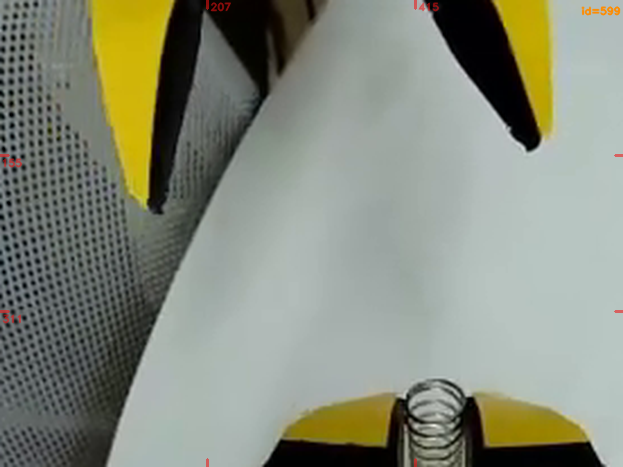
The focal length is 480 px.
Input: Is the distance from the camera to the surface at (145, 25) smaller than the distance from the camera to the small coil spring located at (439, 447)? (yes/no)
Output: yes
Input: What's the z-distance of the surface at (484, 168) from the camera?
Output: ~8.0 inches
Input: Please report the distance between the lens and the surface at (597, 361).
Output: ~6.2 inches
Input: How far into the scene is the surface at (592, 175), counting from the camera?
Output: ~7.7 inches
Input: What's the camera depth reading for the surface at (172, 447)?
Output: ~6.6 inches
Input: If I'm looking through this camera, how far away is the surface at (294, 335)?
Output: ~7.2 inches
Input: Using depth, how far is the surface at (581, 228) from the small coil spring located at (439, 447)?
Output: ~4.9 inches
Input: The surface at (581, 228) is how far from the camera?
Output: ~7.3 inches
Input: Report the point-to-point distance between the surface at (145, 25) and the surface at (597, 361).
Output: ~7.3 inches
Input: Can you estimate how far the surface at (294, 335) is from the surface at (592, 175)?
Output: ~6.1 inches
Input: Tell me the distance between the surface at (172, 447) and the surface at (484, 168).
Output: ~7.1 inches
